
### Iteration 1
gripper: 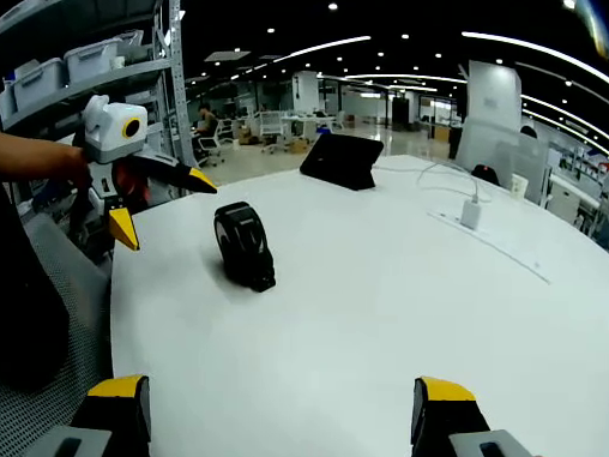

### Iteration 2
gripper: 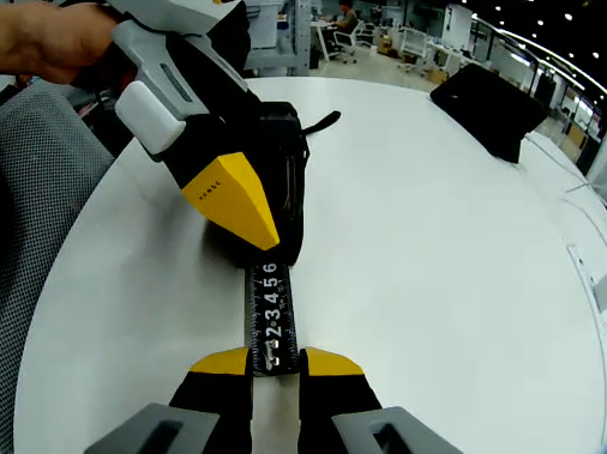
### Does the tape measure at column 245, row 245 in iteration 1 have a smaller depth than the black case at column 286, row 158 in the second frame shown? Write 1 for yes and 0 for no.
0

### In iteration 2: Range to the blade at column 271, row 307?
12.8 centimetres.

